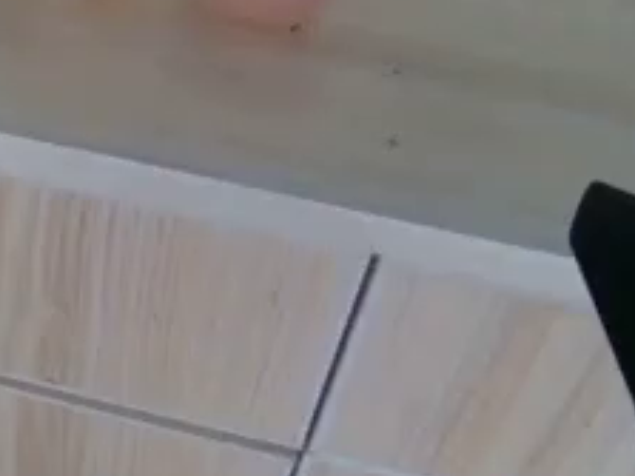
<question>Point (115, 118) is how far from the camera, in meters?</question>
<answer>0.38 meters</answer>
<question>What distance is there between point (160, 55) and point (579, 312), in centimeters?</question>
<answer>21 centimeters</answer>
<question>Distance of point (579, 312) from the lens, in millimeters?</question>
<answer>383 millimeters</answer>
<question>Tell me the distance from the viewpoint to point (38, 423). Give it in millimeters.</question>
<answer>471 millimeters</answer>
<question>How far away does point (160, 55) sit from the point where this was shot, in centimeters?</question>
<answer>42 centimeters</answer>
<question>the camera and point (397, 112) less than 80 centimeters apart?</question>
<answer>yes</answer>
